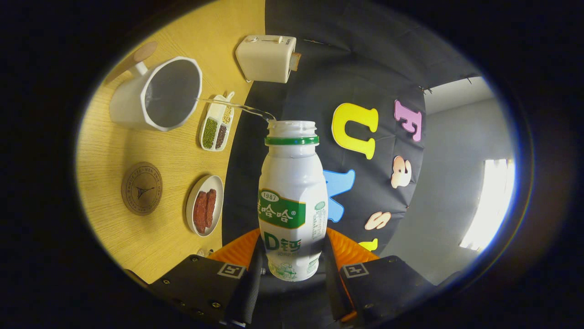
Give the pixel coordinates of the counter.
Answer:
[173, 36]

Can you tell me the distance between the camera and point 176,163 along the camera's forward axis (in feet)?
0.88

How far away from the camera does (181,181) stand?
0.30 metres

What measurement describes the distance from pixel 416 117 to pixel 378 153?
68.4 cm

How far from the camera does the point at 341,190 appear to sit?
0.88m

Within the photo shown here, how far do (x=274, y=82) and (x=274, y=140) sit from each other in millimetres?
861

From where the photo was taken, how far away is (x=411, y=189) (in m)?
0.99

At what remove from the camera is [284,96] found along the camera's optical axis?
0.75 metres

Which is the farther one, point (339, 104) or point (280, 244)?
point (339, 104)

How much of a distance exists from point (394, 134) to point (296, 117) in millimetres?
735

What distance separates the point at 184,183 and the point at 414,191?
1510 mm

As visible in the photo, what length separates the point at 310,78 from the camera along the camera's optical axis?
2.493 ft

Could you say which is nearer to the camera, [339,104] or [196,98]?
[196,98]

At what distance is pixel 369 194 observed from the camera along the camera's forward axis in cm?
91.7

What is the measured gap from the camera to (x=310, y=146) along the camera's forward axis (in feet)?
0.32

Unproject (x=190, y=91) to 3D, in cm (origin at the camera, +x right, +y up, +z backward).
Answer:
(-13.7, 11.7, -13.1)

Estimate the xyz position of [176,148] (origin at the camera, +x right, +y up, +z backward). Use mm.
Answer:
(-274, 56, -259)

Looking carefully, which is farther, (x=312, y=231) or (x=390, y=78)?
(x=390, y=78)
